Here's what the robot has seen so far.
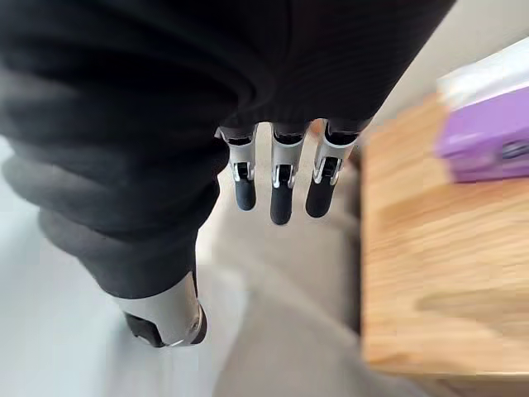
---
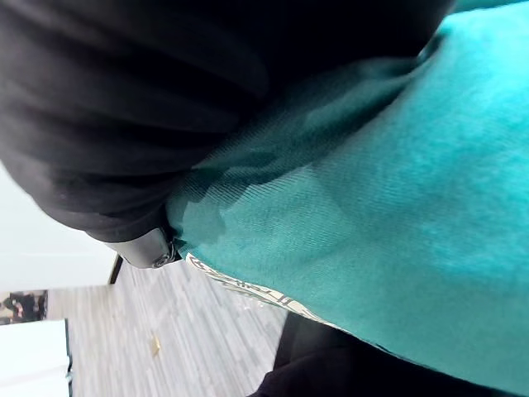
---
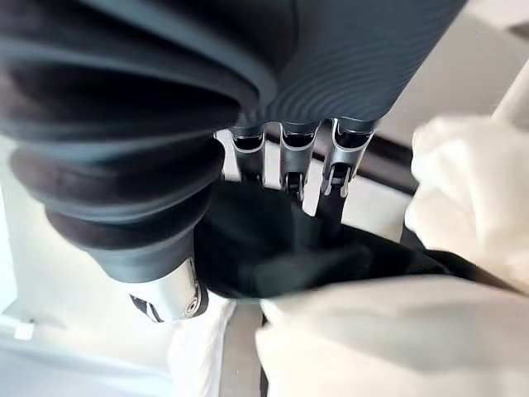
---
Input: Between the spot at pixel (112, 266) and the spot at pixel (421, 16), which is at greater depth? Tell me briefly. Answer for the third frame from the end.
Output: The spot at pixel (112, 266) sits farther back.
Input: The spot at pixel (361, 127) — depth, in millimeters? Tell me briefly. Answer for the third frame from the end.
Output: The spot at pixel (361, 127) sits about 102mm away.
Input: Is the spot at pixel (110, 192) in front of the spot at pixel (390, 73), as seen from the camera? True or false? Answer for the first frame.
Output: true
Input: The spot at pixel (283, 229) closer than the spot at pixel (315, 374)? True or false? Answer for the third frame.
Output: false
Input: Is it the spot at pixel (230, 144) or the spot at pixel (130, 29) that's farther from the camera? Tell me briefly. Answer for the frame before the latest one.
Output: The spot at pixel (230, 144) is the more distant one.
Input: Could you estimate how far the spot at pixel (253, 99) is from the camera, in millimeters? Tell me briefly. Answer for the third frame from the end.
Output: I'd estimate 72mm.
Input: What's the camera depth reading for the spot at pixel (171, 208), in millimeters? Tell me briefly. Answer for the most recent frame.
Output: It's about 73mm away.
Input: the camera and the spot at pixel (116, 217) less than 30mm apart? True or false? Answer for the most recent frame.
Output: false
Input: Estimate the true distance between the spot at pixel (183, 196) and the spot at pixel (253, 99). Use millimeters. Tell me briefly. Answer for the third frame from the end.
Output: Around 35mm, point to point.
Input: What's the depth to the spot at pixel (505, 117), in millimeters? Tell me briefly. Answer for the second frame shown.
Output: Somewhere near 47mm.
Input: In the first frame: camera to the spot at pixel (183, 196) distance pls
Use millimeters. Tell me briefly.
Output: Roughly 61mm from the viewpoint.
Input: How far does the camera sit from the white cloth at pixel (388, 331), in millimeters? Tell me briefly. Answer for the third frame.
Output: Roughly 83mm from the viewpoint.
